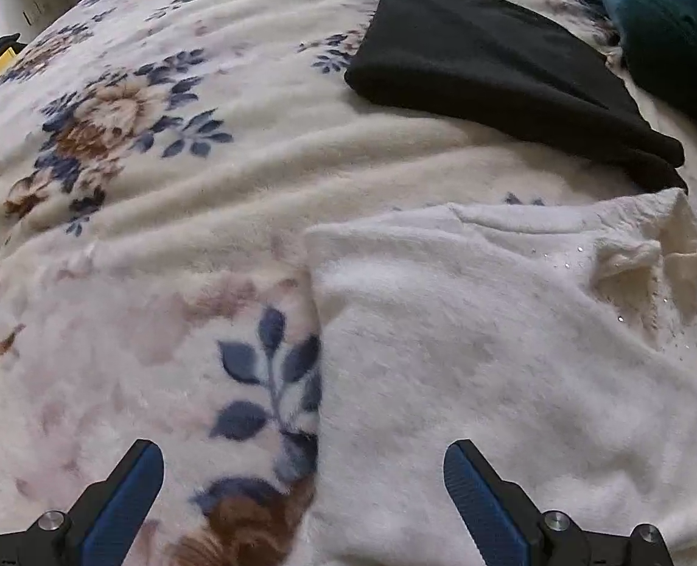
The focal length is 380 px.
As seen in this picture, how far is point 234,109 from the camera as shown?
0.264 meters

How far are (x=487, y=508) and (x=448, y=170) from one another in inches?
8.93

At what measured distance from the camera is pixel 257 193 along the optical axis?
0.752ft

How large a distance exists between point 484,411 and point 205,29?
0.456m

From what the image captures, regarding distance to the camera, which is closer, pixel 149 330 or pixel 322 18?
pixel 149 330

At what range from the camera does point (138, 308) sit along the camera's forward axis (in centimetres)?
19.0

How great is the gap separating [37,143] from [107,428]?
0.925 ft

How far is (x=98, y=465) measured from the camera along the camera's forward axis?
0.148 meters

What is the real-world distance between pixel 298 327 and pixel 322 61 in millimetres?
259

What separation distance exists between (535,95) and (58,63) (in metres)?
0.572

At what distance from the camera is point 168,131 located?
0.245 metres

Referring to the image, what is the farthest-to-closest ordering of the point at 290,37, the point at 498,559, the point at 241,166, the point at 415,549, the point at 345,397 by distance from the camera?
the point at 290,37
the point at 241,166
the point at 345,397
the point at 415,549
the point at 498,559

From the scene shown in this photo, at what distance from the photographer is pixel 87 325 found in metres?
0.183

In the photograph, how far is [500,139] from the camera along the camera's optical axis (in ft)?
0.888

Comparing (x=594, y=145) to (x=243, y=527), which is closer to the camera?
(x=243, y=527)

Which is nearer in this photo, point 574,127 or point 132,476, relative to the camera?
point 132,476

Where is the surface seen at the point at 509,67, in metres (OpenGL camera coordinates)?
(0.151, 0.201, -0.277)

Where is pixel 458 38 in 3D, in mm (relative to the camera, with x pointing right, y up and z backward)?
(114, 244, -297)

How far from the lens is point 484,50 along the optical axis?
289mm

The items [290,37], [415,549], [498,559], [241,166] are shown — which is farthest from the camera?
[290,37]

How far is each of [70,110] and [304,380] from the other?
0.341 m

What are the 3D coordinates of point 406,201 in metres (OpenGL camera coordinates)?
(0.039, 0.054, -0.238)

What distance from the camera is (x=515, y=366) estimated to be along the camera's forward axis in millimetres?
153
